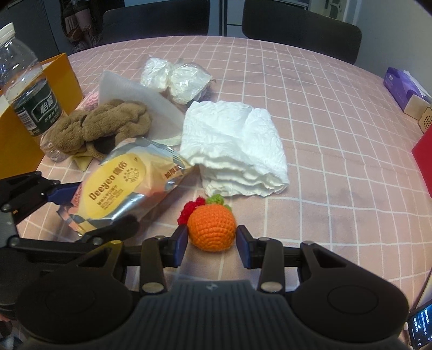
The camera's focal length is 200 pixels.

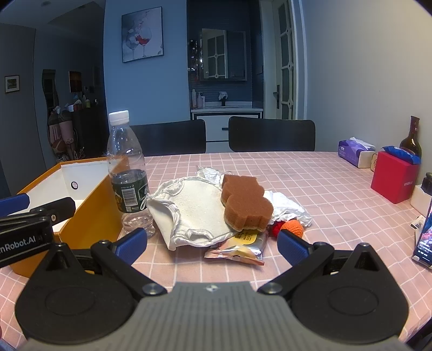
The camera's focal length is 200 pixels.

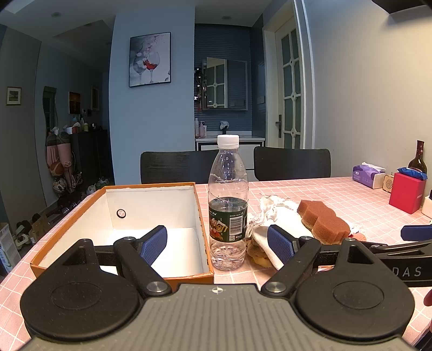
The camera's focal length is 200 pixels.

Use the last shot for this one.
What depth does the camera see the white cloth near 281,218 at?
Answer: The z-distance from the camera to the white cloth near 281,218 is 34.2 cm.
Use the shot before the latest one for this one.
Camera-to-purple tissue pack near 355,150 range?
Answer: The distance between the camera and the purple tissue pack near 355,150 comes out to 64.3 cm.
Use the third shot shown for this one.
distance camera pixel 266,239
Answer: Relative to the camera, pixel 266,239 sits at a depth of 31.0 cm.
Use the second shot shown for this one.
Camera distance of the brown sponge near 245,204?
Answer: The brown sponge near 245,204 is at a depth of 31.7 cm.
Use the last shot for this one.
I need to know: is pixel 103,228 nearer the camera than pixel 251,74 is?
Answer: Yes
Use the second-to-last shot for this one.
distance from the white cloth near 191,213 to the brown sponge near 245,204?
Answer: Going straight from the white cloth near 191,213 to the brown sponge near 245,204 covers 8.6 cm.
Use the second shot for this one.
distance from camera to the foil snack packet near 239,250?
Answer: Measured from the camera, the foil snack packet near 239,250 is 28.7 cm away.
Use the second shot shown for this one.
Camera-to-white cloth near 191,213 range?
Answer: The camera depth at the white cloth near 191,213 is 31.2 cm.
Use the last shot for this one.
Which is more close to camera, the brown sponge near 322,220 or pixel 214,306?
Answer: Looking at the brown sponge near 322,220 and pixel 214,306, the camera sits closer to pixel 214,306.
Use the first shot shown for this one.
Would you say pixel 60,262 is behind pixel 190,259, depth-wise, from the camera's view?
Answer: No
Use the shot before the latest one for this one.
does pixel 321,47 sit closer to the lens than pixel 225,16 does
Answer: Yes
